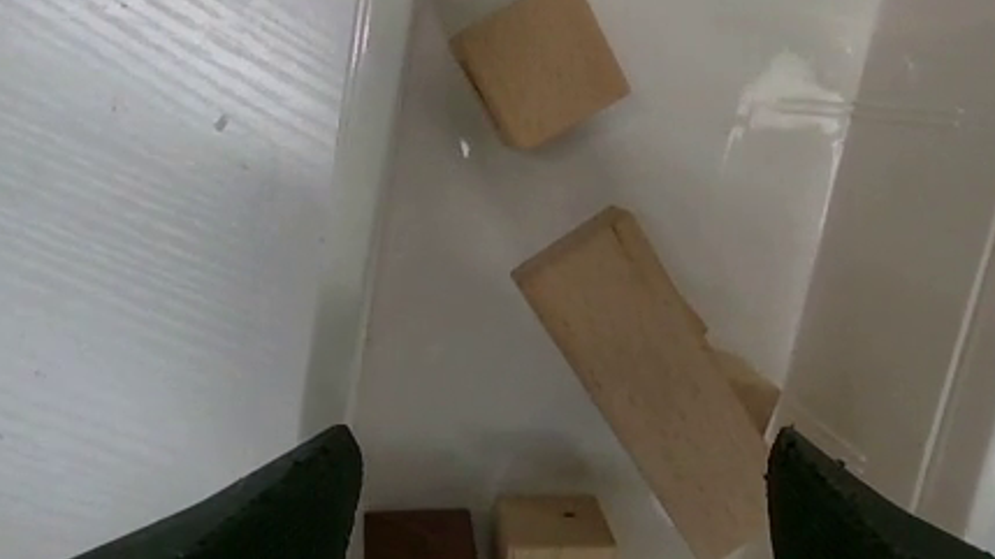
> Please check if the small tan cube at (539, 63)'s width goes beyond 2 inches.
no
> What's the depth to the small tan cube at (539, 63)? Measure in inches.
The small tan cube at (539, 63) sits about 8.0 inches away.
